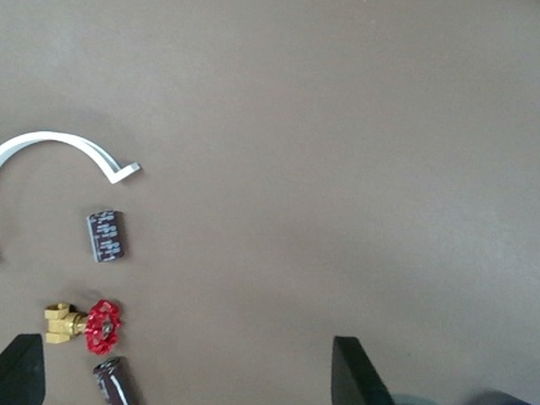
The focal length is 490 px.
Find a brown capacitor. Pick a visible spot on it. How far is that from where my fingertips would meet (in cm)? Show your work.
Where the fingertips would meet: at (187, 363), depth: about 16.4 cm
Brown capacitor: at (115, 380), depth: about 48.8 cm
Ahead = object depth - fingertip depth = 48.8 - 16.4 = 32.4 cm
Right of the fingertips: about -9.3 cm
Down from the fingertips: about 14.1 cm
Straight-line distance = sqrt(ahead^2 + right^2 + down^2) = sqrt(32.4^2 + (-9.3)^2 + 14.1^2) = 36.5 cm
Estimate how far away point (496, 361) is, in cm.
49.2
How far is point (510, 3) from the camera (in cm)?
47.5
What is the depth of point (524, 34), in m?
0.476
